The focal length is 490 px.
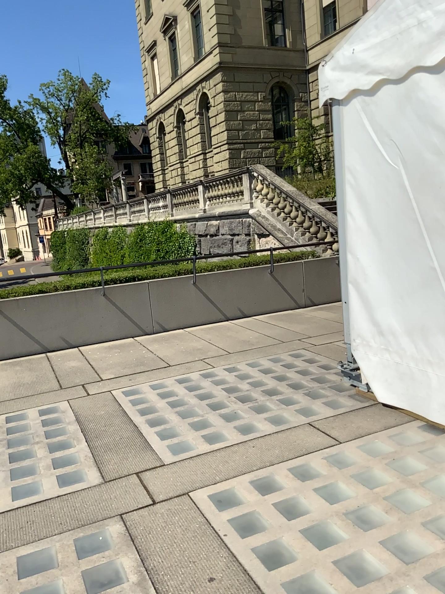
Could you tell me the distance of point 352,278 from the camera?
13.1ft

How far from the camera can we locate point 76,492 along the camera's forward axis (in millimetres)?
2980

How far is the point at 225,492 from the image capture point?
2844mm

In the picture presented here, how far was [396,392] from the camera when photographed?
3.74 metres

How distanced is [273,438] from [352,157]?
7.26ft

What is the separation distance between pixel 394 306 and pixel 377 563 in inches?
76.6

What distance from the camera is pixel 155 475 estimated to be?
10.2 ft

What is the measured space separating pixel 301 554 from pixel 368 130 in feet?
9.30

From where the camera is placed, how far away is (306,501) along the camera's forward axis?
266 centimetres

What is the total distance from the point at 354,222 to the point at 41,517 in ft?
9.81

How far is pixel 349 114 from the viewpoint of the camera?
3750 millimetres

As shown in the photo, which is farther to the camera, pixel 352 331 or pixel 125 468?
pixel 352 331

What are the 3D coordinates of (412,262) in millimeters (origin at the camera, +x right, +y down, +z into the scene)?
(1333, -197, 3428)

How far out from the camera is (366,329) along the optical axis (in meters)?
3.95

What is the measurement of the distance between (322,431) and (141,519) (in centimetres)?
147

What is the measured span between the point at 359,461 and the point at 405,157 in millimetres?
2018

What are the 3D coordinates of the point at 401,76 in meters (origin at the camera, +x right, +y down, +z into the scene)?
(1.20, -1.43, 3.28)

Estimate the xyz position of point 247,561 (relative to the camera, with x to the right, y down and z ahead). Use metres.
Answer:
(0.12, 1.24, 2.25)

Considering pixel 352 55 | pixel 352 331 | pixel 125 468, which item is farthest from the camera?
pixel 352 331

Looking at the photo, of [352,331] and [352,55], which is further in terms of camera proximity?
[352,331]

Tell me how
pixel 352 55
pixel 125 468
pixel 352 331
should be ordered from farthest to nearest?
pixel 352 331
pixel 352 55
pixel 125 468

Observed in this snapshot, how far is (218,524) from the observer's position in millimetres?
2545
